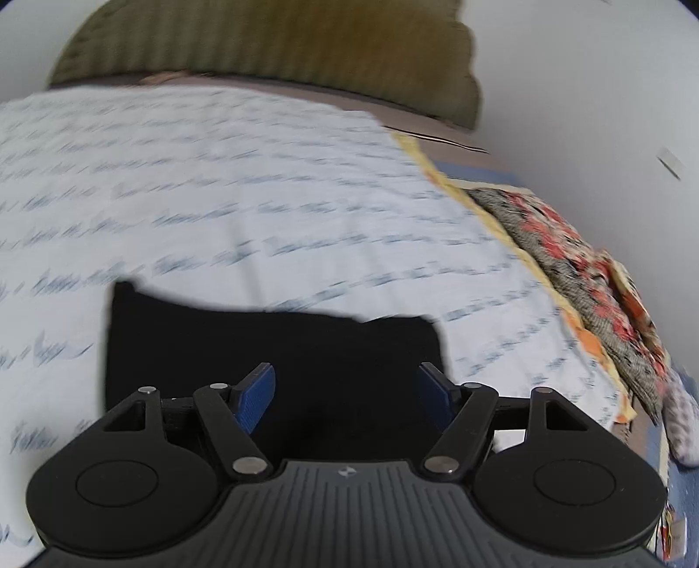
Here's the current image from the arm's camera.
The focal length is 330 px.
Q1. Please tell me the depth of the spot at pixel (522, 313) as seen from the camera.
A1. around 46.0 centimeters

Q2. Please tell me the depth of the spot at pixel (227, 178) as seen from the camera.
A2. around 37.8 centimeters

Q3. Please tell me the depth of the spot at pixel (239, 224) as seen from the camera.
A3. around 33.1 centimeters

Q4. Please tell me the depth of the spot at pixel (587, 335) as seen from the camera.
A4. around 51.4 centimeters

